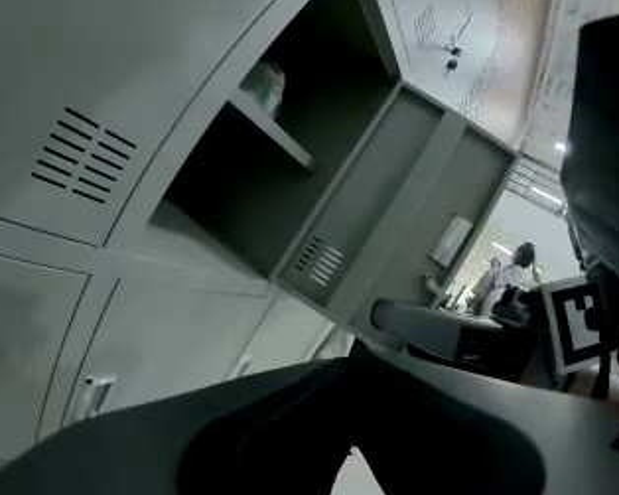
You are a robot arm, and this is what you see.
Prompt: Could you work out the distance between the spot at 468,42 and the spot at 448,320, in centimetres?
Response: They're about 71.2 centimetres apart.

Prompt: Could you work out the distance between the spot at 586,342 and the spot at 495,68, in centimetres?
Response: They're about 279.0 centimetres apart.

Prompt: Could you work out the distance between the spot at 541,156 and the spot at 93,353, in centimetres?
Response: They're about 652.6 centimetres apart.

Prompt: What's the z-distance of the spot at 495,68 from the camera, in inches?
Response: 77.2 inches, roughly.

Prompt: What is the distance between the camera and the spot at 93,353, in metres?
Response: Maybe 0.308 metres.

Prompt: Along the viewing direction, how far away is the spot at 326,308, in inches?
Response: Somewhere near 19.3 inches.

